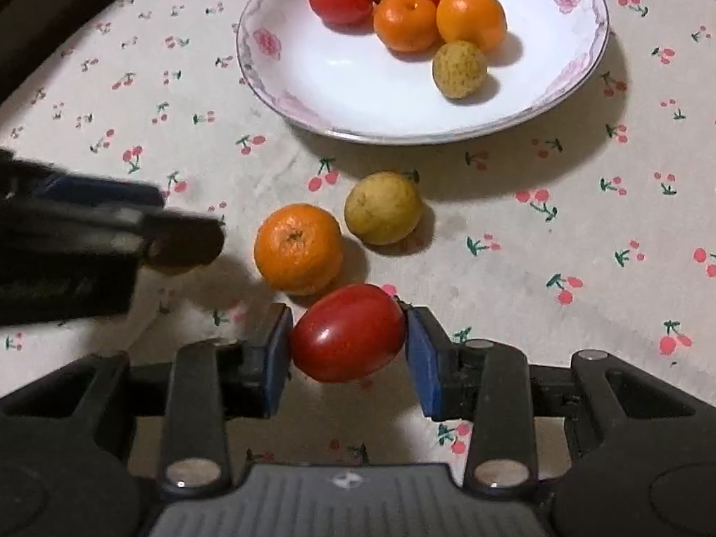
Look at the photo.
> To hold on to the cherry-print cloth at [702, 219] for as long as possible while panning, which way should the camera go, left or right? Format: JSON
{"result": "right"}
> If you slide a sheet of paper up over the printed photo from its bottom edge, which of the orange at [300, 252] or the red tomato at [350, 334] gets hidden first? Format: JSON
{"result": "the red tomato"}
